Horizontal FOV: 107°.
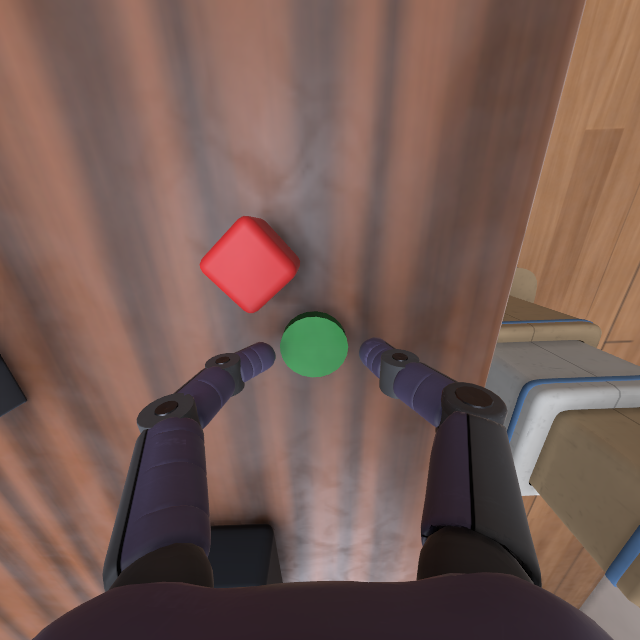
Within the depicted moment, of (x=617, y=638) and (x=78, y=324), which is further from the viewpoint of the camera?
(x=617, y=638)

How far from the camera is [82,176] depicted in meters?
0.119

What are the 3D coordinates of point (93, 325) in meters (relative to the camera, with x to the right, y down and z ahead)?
(-0.143, 0.003, 0.148)

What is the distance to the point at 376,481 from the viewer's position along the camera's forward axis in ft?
0.667

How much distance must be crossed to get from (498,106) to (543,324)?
1.999ft

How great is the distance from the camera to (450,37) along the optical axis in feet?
0.335

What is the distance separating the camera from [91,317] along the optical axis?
0.146m

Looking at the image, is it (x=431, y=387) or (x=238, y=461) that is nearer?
(x=431, y=387)

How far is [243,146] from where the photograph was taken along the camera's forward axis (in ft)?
0.378

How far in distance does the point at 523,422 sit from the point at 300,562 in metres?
0.420

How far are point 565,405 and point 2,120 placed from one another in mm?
658

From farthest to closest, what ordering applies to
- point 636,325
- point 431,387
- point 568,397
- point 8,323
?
point 636,325 > point 568,397 > point 8,323 > point 431,387

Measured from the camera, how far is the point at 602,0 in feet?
2.235

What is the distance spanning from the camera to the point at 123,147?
0.115 m

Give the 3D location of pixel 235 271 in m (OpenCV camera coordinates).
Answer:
(-0.037, -0.021, 0.103)

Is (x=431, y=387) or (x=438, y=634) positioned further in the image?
(x=431, y=387)

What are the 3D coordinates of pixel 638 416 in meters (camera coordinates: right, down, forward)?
(0.504, 0.153, 0.371)

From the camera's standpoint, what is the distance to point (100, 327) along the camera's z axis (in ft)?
0.487

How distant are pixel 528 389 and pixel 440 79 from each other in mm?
480

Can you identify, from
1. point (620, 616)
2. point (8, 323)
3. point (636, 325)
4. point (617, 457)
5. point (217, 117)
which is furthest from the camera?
point (620, 616)

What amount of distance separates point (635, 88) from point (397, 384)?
1.409m

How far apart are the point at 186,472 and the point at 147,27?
0.173 metres

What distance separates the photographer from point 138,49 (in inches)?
4.02
